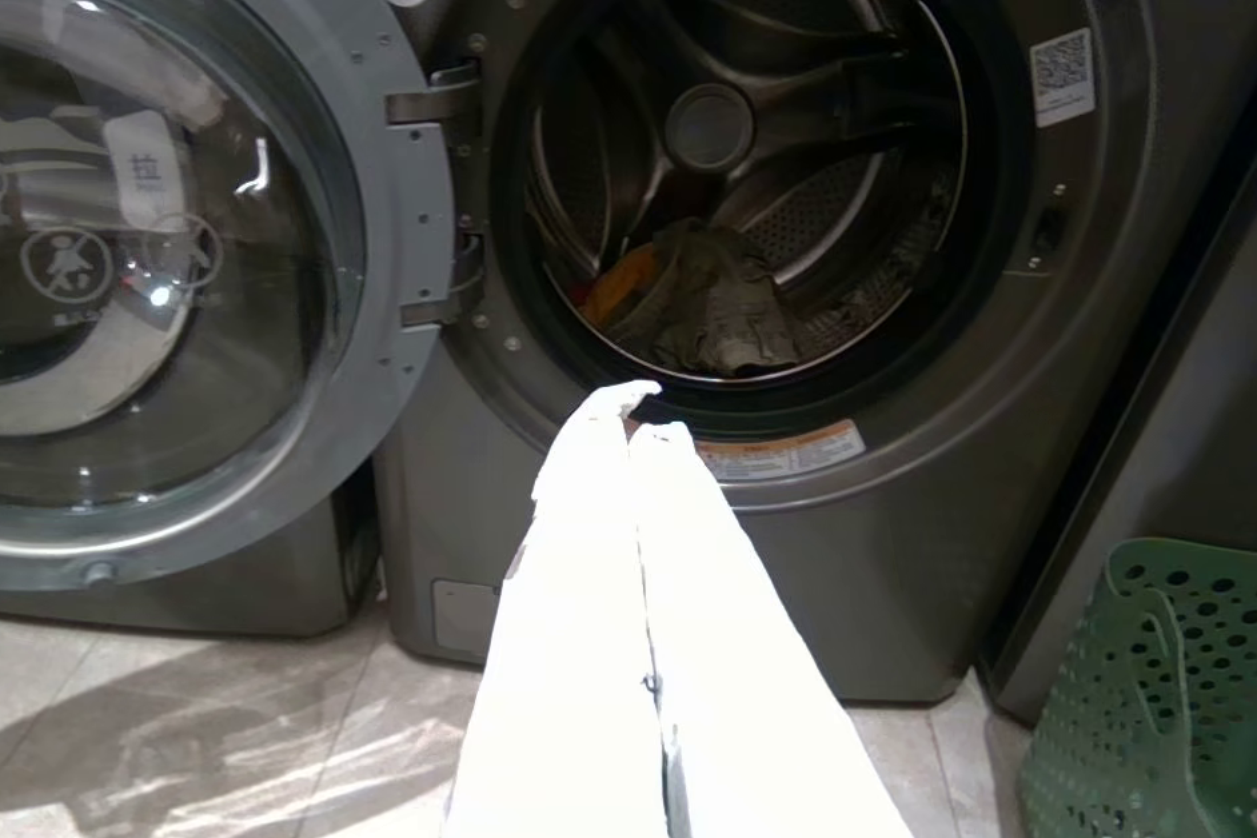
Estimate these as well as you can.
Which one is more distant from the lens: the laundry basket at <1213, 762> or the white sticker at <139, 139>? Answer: the laundry basket
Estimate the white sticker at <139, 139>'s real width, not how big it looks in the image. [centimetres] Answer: 4.1 cm
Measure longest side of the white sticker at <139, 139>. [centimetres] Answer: 7.1 cm
